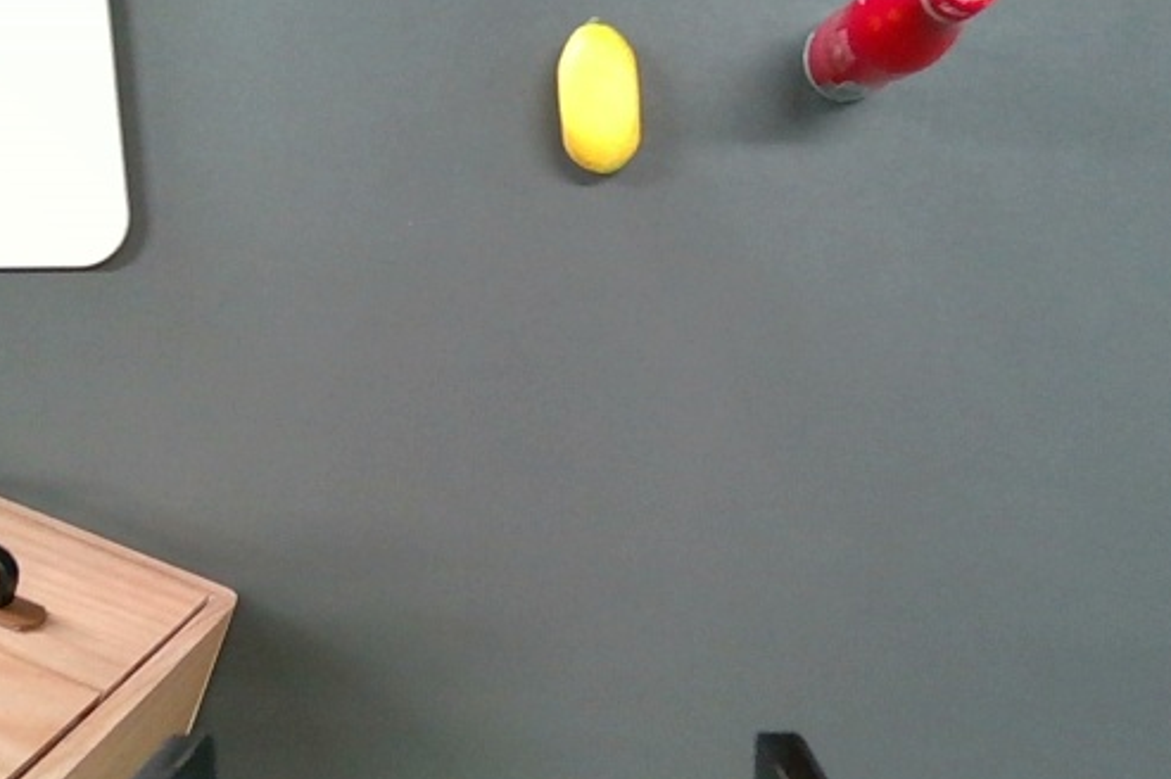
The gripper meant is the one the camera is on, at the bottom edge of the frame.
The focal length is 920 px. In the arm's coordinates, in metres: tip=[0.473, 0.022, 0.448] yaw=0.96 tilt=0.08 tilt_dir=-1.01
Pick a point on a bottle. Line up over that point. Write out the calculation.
Bottle: at (906, 17)
Where the gripper would land: (542, 377)
Gap right in the image: about 0.170 m
Gap up in the image: about 0.180 m
Image right, in the arm's axes = (cos(yaw), sin(yaw)) = (cos(0.96), sin(0.96)) = (0.574, 0.819)
Image up, in the arm's axes = (-sin(yaw), cos(yaw)) = (-0.819, 0.574)
Move = gap right * image right + gap up * image up = 0.170 * (0.574, 0.819) + 0.180 * (-0.819, 0.574) = (-0.050, 0.243) m
New position = tip + move = (0.473, 0.022) + (-0.050, 0.243) = (0.423, 0.265) m
Length of the move = sqrt((-0.050)^2 + 0.243^2) = 0.248 m
Lined up before moving (within 0.02 m)? 0.248 >= 0.02, so no
